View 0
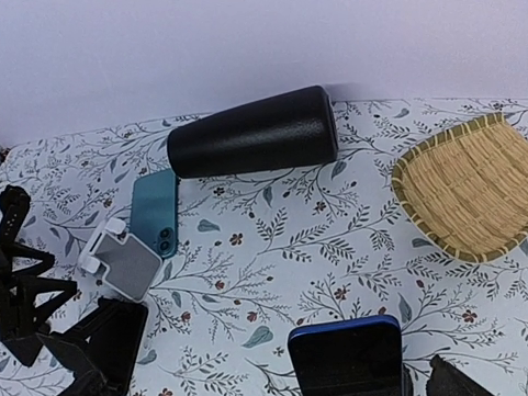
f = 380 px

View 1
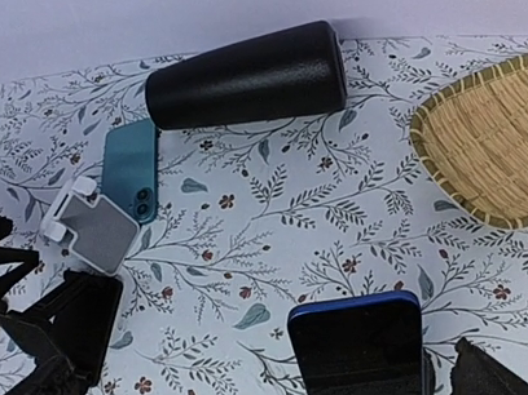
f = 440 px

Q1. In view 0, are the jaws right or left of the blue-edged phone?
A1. left

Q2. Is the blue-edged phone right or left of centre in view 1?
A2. right

